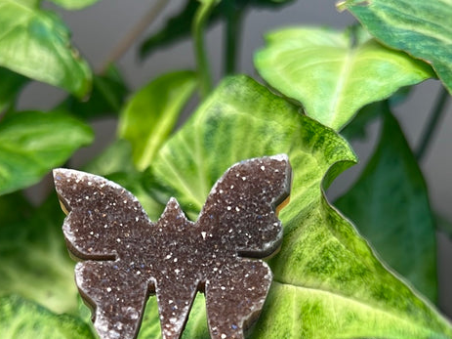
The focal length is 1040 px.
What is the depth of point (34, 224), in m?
0.302
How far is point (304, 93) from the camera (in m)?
0.245
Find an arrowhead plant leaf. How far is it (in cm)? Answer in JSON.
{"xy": [395, 209], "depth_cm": 29.3}
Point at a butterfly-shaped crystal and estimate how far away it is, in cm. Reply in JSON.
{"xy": [175, 254], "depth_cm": 20.9}
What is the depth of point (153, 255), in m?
0.209
